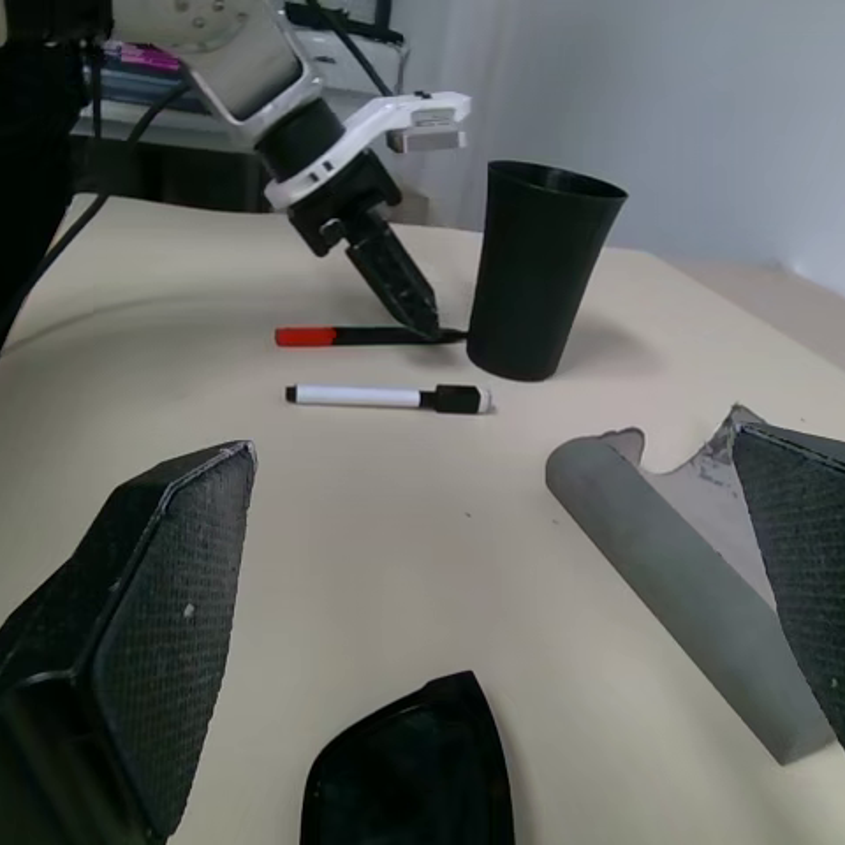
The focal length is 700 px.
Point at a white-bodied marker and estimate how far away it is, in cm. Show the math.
Location: (449, 396)
Opposite edges: (287, 400), (492, 400)
Size in the image = 492 − 287 = 205 px
True size ≈ 11.1 cm
Distance = focal length × true size ÷ size in the image = 700 × 11.1 ÷ 205 = 37.9 cm
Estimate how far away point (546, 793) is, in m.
0.198
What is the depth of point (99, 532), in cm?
6.9
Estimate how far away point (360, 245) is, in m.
0.388
